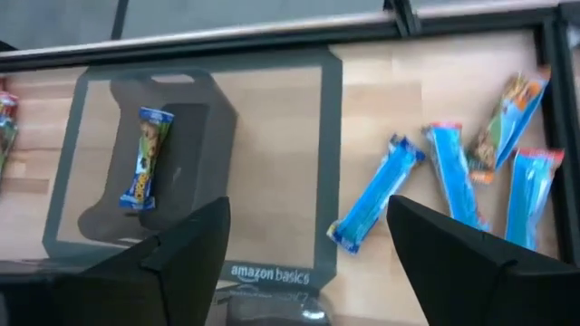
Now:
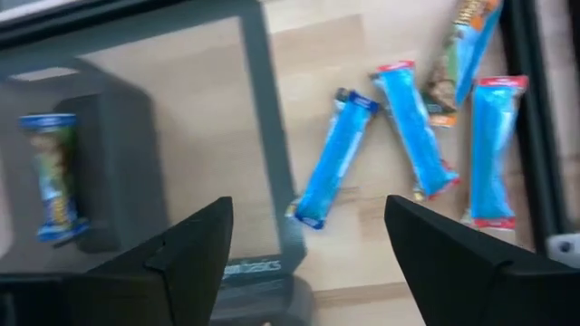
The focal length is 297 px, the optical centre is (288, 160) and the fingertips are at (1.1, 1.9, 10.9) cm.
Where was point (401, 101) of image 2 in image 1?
[446, 153]
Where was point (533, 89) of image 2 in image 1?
[570, 165]
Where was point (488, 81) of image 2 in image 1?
[528, 151]
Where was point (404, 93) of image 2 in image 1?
[450, 147]
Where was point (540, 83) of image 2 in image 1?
[578, 161]
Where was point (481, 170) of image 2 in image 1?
[516, 228]
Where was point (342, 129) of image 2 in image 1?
[390, 167]
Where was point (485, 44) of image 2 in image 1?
[526, 122]
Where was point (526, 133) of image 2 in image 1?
[561, 205]
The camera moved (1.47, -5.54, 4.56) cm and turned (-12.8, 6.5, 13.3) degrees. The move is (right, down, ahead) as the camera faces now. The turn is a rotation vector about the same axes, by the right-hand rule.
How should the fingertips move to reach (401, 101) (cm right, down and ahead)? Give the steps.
In image 1: (446, 153)
Lens distortion: small
Corrected for the turn = (446, 153) rotated by (12.8, -6.5, -13.3) degrees = (398, 55)
Shift in y = 55 - 101 = -46 px
Pixels from centre = 55 - 160 = -105 px
Depth = (focal length * move down - pixels from centre * move ahead) / shift = (297 * (-5.54) - (-105) * 4.56) / (-46) = (-1645.38 - (-478.8)) / (-46) = -1166.58 / (-46) = 25.4 cm
Right of the camera = (x - centre x) * depth / focal length = (401 - 288) * 25.4 / 297 = 9.7 cm
Down from the camera = (y - centre y) * depth / focal length = (101 - 160) * 25.4 / 297 = -5.0 cm
Offset = (right, down, depth) - fingertips = (9.7, -5.0, 25.4) - (1.1, 1.9, 10.9) = (8.6, -6.9, 14.5) cm
Would the fingertips close on that exact spot? no
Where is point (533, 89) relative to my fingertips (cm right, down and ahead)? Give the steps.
In image 1: (570, 165)
Lens distortion: small
Corrected for the turn = (570, 165) rotated by (12.8, -6.5, -13.3) degrees = (509, 42)
Shift in y = 42 - 89 = -47 px
Pixels from centre = 42 - 160 = -118 px
Depth = (focal length * move down - pixels from centre * move ahead) / shift = (297 * (-5.54) - (-118) * 4.56) / (-47) = (-1645.38 - (-538.08)) / (-47) = -1107.3 / (-47) = 23.6 cm
Right of the camera: about 19.7 cm
Down from the camera: about -5.8 cm
Offset = (right, down, depth) - fingertips = (19.7, -5.8, 23.6) - (1.1, 1.9, 10.9) = (18.6, -7.7, 12.7) cm
Would the fingertips close on that exact spot? no
